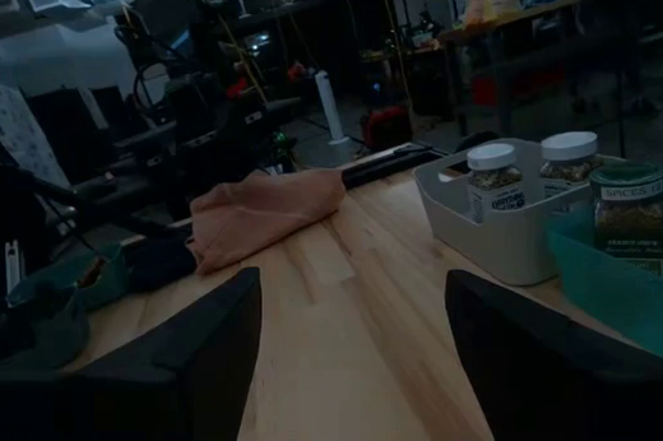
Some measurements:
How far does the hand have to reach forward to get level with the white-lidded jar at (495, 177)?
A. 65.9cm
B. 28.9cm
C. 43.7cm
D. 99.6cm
B

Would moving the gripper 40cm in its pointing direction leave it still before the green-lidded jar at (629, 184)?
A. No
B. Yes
A

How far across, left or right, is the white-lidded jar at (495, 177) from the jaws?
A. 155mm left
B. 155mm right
B

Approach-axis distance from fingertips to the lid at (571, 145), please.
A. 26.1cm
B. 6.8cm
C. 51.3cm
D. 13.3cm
A

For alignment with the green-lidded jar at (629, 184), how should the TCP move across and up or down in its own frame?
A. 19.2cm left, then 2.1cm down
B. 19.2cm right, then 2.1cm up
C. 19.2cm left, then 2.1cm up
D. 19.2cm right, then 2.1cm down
D

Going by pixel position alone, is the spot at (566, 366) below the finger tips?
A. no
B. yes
B

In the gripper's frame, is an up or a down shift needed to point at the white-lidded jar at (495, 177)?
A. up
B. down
B

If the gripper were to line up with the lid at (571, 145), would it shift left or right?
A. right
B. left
A

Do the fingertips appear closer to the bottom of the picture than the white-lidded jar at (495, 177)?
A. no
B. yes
B

